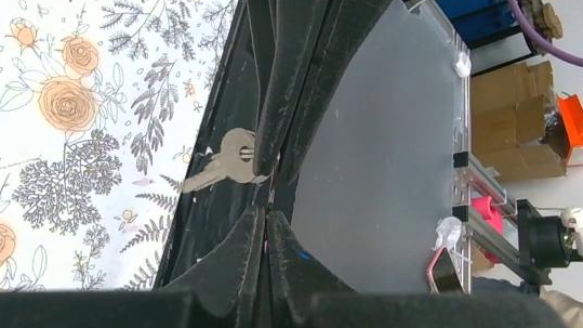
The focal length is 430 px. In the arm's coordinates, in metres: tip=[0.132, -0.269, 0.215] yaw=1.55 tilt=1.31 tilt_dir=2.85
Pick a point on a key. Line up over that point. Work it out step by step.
Key: at (233, 162)
Going straight down, the gripper lands at: (63, 258)
Gap right in the image: about -0.008 m (as if seen from straight overhead; perspective puts the point's pixel right of the landing spot)
Gap up in the image: about 0.020 m
Image right, in the arm's axes = (cos(yaw), sin(yaw)) = (cos(1.55), sin(1.55)) = (0.021, 1.000)
Image up, in the arm's axes = (-sin(yaw), cos(yaw)) = (-1.000, 0.021)
Move = gap right * image right + gap up * image up = -0.008 * (0.021, 1.000) + 0.020 * (-1.000, 0.021) = (-0.020, -0.008) m
Goal = tip + move = (0.132, -0.269) + (-0.020, -0.008) = (0.112, -0.277) m
Distance to move = sqrt((-0.020)^2 + (-0.008)^2) = 0.022 m
Lined up to begin with (within 0.02 m)? 0.022 >= 0.02, so no
